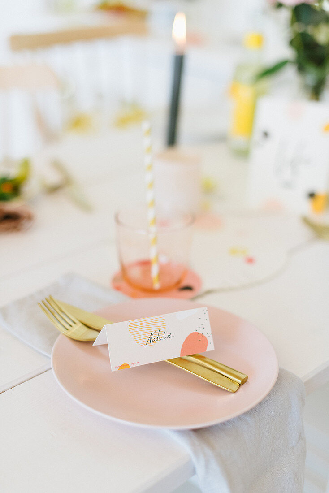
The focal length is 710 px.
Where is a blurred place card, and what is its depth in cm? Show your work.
Position in the image: (157, 338)
Opposite edges: (94, 345), (209, 328)
Apparent size = √((209 - 94)² + (345 - 328)²) = 116 px
Actual size ≈ 10.3 cm
Depth = focal length · actual size / apparent size = 710 · 10.3 / 116 = 63.0 cm
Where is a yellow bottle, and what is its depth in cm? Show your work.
Position in the image: (245, 93)
Opposite edges: (237, 153), (254, 32)
Apparent size = √((254 - 237)² + (153 - 32)²) = 122 px
Actual size ≈ 21.0 cm
Depth = focal length · actual size / apparent size = 710 · 21.0 / 122 = 122.2 cm
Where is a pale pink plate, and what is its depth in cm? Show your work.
Position in the image: (163, 378)
Opposite edges: (55, 376), (278, 369)
Apparent size = √((278 - 55)² + (376 - 369)²) = 223 px
Actual size ≈ 19.7 cm
Depth = focal length · actual size / apparent size = 710 · 19.7 / 223 = 62.7 cm
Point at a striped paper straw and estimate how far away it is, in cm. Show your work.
Position in the image: (151, 203)
Opposite edges: (145, 121), (156, 287)
Apparent size = √((156 - 145)² + (287 - 121)²) = 166 px
Actual size ≈ 18.4 cm
Depth = focal length · actual size / apparent size = 710 · 18.4 / 166 = 78.7 cm
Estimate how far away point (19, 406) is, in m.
0.624
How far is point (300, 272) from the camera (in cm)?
84.8
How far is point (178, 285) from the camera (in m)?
0.808
